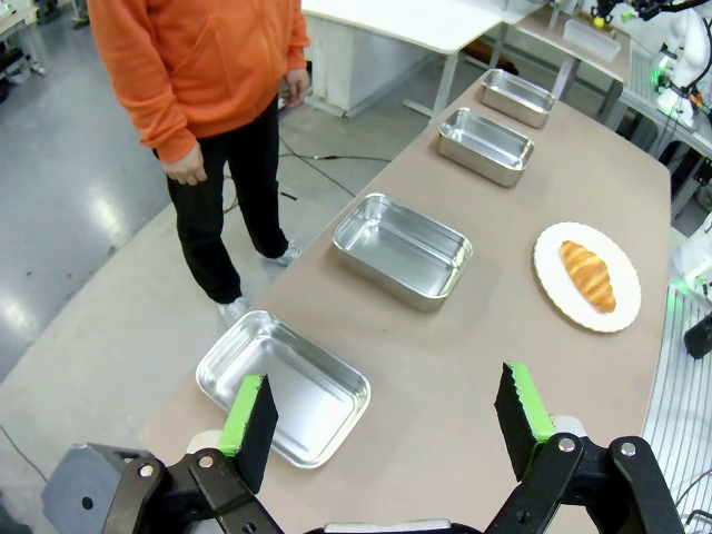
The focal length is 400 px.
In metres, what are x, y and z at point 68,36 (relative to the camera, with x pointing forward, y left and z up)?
(3.075, 3.191, 2.630)

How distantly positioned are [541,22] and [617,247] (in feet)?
4.472

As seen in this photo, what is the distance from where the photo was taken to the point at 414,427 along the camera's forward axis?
0.470 m

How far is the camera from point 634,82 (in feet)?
4.863

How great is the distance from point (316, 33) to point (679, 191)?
2.201 meters

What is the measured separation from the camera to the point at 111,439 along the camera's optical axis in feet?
3.950

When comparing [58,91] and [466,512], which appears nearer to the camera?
[466,512]

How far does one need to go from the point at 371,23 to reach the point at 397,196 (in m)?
0.805

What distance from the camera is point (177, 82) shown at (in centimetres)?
65.1

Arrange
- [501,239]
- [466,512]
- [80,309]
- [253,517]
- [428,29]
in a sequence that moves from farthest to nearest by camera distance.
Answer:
[80,309], [428,29], [501,239], [466,512], [253,517]

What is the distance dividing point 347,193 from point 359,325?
144.1 centimetres

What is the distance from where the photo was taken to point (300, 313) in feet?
1.788

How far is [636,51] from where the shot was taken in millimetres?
1813

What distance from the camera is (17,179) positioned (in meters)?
1.839

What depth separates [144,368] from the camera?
1368mm

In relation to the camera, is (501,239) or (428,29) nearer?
(501,239)

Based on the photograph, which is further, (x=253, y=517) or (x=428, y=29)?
(x=428, y=29)

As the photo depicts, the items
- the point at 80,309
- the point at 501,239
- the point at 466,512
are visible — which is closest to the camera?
the point at 466,512

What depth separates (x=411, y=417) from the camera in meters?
0.477

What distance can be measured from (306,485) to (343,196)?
1.596m

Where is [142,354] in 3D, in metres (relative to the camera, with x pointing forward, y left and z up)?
(1.396, 0.826, -0.315)

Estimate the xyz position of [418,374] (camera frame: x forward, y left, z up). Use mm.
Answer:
(511, -82, -132)

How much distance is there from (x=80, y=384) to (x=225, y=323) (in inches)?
26.21
